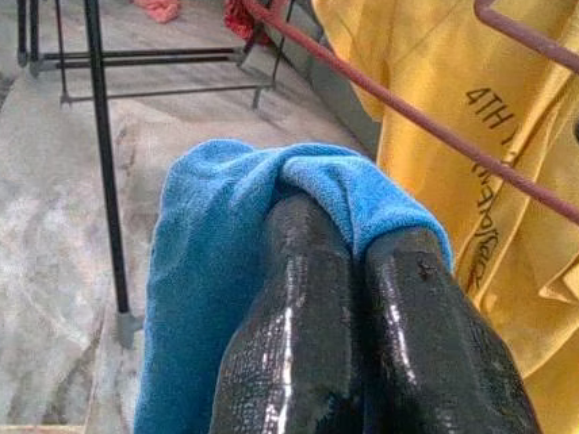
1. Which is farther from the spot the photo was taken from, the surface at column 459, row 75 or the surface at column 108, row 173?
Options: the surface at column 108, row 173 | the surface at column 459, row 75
the surface at column 108, row 173
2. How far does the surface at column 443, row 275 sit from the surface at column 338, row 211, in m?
0.019 metres
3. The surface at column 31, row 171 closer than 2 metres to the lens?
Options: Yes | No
Yes
